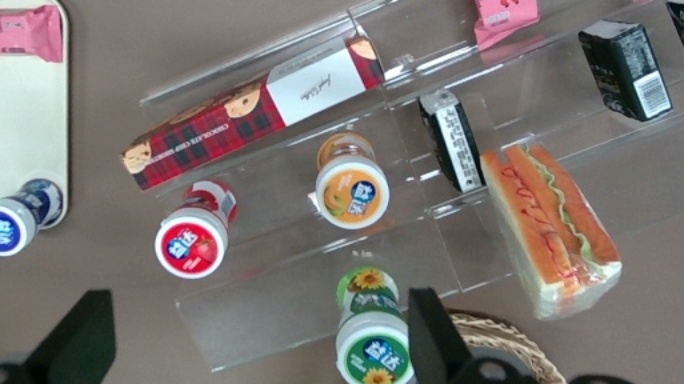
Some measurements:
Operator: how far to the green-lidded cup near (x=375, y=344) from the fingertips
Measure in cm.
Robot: around 22.0 centimetres
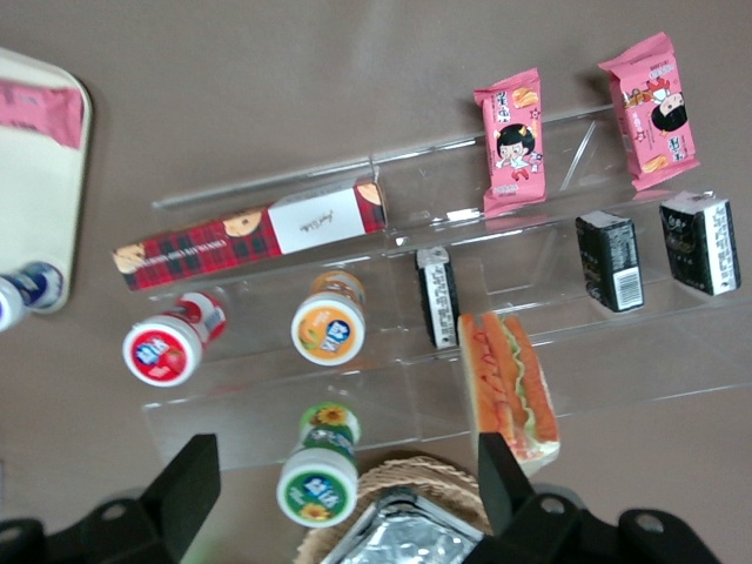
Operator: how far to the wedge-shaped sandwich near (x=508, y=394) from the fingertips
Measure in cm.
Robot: around 17.0 centimetres
